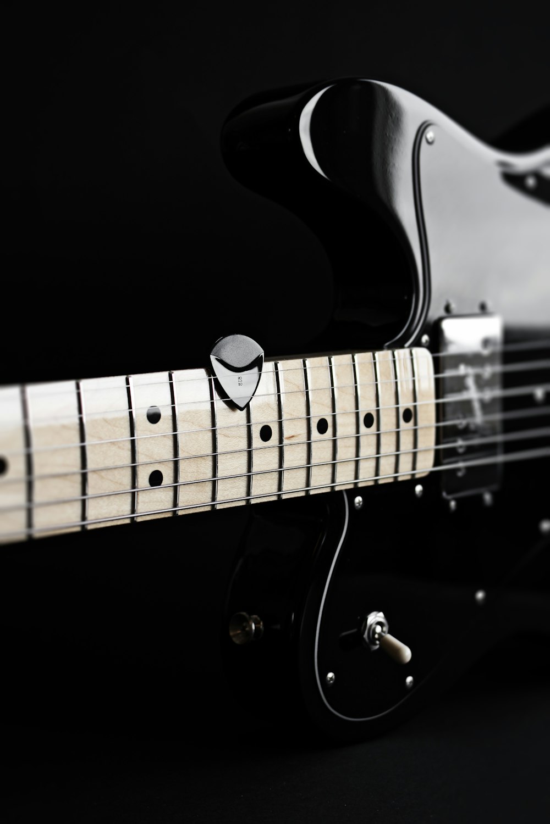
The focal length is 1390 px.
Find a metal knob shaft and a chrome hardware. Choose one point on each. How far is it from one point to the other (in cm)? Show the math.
Metal knob shaft: at (383, 638), depth: about 53.4 cm
Chrome hardware: at (471, 403), depth: about 57.6 cm
Difference across the image: about 9.9 cm
Depth difference = 57.6 - 53.4 = 4.2 cm
Total distance = sqrt(difference across the image^2 + depth difference^2) = sqrt(9.9^2 + 4.2^2) = 10.8 cm
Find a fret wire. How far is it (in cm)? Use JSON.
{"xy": [82, 451], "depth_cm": 45.0}
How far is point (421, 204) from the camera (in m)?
0.559
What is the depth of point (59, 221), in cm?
57.0
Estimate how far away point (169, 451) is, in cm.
47.0
